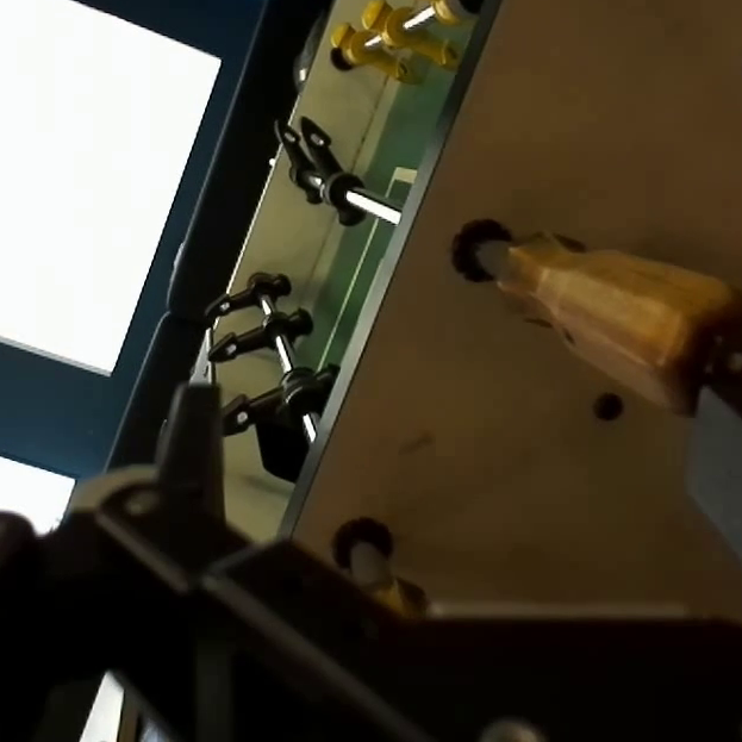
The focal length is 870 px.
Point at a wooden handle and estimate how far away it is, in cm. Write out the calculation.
Pixel: (667, 329)
Endpoints: (618, 380), (669, 266)
Size in the image = √((669 - 618)² + (380 - 266)²) = 125 px
Actual size ≈ 3.2 cm
Distance = focal length · actual size / size in the image = 870 · 3.2 / 125 = 22.3 cm
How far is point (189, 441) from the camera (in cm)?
13.3
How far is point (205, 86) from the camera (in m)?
3.932
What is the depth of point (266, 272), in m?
1.145
